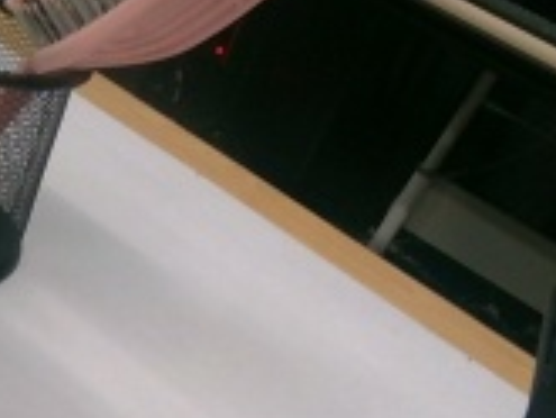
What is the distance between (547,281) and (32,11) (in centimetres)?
166.5

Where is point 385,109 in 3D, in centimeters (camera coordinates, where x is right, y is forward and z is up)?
(23.8, 176.5, 22.4)

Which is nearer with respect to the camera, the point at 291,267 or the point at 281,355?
the point at 281,355

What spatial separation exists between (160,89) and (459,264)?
859 mm

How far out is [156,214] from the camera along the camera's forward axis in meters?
0.412

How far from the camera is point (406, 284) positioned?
0.538 metres

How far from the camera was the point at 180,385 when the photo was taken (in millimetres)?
298

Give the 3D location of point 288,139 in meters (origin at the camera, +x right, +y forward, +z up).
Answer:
(0.019, 1.936, 0.174)

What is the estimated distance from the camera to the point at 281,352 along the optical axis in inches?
13.90

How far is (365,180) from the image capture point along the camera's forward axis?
5.973 ft

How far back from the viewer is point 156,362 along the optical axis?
302 millimetres

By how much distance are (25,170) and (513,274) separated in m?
1.622

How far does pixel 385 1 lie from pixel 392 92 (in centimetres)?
62.5

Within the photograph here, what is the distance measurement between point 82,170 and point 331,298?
16.1cm

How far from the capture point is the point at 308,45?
1944 millimetres

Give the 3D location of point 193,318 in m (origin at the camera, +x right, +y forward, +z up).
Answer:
(-0.040, 0.343, -0.052)

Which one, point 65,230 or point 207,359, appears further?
point 65,230

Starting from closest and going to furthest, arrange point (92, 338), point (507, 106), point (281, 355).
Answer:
point (92, 338) → point (281, 355) → point (507, 106)

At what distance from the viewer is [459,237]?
5.842 ft

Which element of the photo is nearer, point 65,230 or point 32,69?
point 32,69

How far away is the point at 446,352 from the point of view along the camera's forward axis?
1.416 feet

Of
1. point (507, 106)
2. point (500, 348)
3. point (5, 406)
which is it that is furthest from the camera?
point (507, 106)

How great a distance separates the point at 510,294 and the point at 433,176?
1.080 feet
